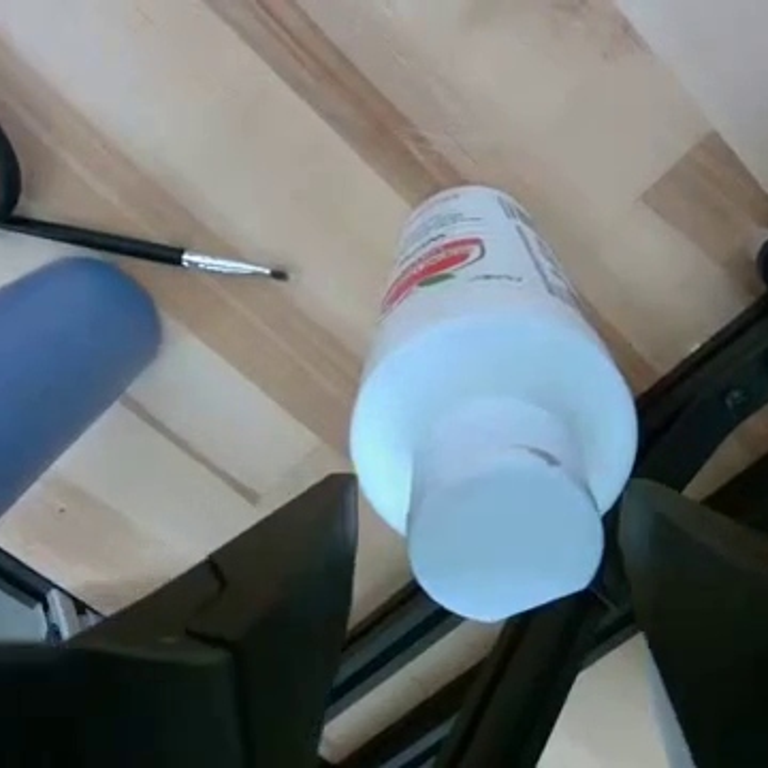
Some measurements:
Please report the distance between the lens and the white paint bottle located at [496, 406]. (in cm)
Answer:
11.5
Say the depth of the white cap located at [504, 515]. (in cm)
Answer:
10.1
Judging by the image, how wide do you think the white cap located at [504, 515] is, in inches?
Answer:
1.1
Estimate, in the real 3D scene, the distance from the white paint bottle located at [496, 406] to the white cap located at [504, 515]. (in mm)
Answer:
21
